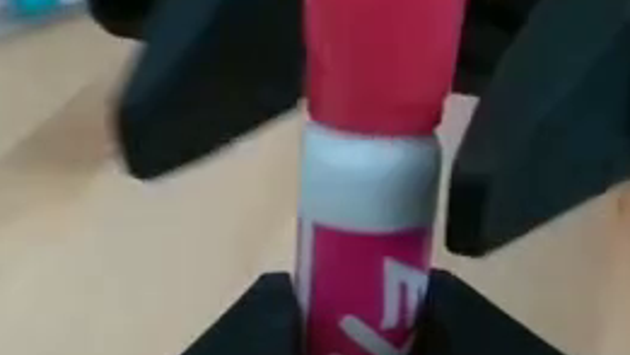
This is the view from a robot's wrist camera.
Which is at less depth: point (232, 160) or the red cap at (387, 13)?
The red cap at (387, 13) is closest.
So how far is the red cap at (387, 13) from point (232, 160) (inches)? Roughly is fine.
It comes to 12 inches.
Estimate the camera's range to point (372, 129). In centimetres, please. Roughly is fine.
About 9 centimetres.
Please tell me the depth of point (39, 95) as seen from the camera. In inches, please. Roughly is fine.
Roughly 16 inches from the viewpoint.
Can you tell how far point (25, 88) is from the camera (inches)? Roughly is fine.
Close to 16 inches.
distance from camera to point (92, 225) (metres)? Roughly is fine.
0.34 metres, roughly.
